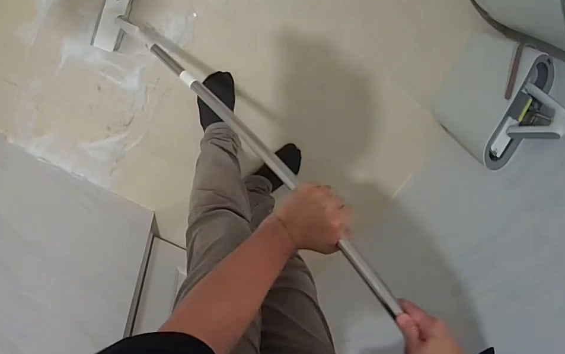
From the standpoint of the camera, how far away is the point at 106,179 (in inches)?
42.80

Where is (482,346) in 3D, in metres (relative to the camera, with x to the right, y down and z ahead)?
(0.509, 0.368, 0.706)

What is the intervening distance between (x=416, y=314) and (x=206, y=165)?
0.604m

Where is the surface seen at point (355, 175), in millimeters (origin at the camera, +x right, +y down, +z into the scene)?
(246, -7, 1200)

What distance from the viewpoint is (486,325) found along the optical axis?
2.415ft

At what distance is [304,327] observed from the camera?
0.638 meters

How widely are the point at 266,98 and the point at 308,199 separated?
60.1 cm

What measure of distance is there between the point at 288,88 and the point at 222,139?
0.831ft

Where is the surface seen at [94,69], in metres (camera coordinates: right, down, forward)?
(-0.509, -0.314, 0.895)

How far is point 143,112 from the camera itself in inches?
39.27

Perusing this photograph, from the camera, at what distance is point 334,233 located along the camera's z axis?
0.498 m

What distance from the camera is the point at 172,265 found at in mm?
1135

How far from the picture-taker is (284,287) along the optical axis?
701 mm

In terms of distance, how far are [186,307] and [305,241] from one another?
22.7 centimetres

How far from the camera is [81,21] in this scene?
826 millimetres

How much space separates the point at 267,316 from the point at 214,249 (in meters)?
0.160

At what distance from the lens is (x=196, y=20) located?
0.898 metres
